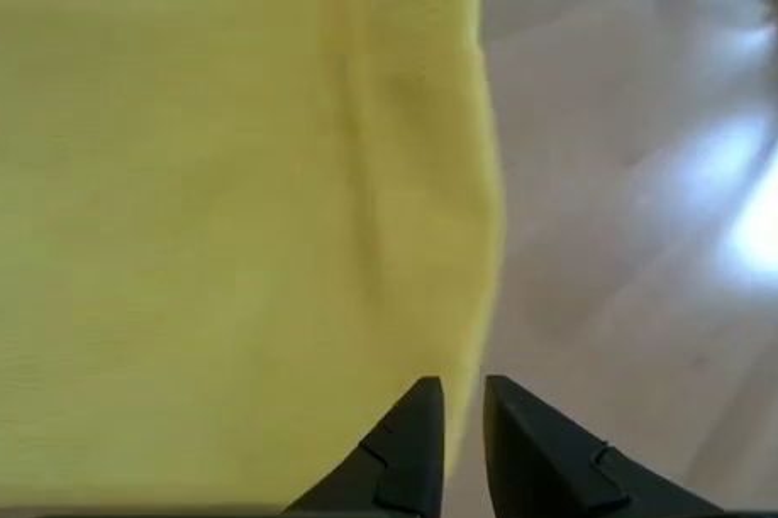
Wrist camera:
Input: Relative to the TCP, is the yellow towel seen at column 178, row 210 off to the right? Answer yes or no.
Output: no
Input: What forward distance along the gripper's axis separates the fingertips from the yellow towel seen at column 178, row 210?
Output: 9.3 centimeters
